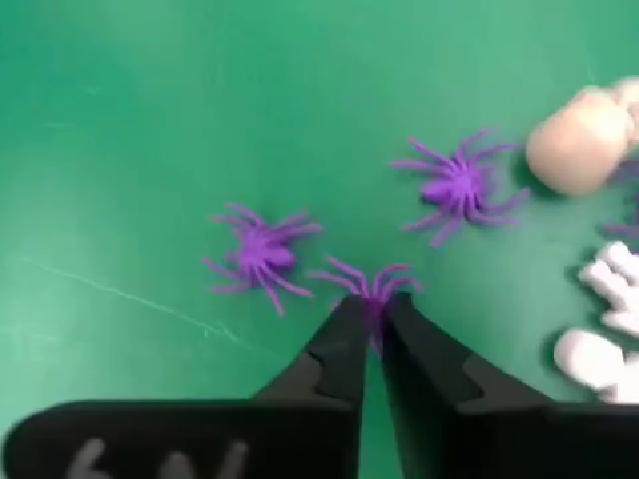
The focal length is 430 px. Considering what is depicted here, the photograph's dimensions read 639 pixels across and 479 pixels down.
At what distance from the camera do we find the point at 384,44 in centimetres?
10.8

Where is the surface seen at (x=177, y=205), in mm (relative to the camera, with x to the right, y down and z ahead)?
(-36, -9, 111)

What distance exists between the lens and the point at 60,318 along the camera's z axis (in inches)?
4.44

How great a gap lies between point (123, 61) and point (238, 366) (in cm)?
8.9

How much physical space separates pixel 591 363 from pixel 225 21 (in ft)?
0.40

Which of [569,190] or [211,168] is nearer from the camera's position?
[569,190]

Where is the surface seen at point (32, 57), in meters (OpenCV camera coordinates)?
(-0.083, -0.053, 0.126)

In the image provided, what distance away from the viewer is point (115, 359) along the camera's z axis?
108 mm

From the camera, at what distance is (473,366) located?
0.07 m

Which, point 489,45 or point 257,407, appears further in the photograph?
point 489,45

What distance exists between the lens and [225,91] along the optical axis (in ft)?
0.37

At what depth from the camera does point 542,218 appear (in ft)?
0.31

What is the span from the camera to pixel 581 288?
0.09 meters

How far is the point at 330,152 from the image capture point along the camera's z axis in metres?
0.11

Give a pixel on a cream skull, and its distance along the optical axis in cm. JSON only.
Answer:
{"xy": [586, 133], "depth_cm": 8.4}

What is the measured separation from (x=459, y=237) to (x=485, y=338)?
23mm

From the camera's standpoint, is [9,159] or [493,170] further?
[9,159]

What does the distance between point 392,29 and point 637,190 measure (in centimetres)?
6.8
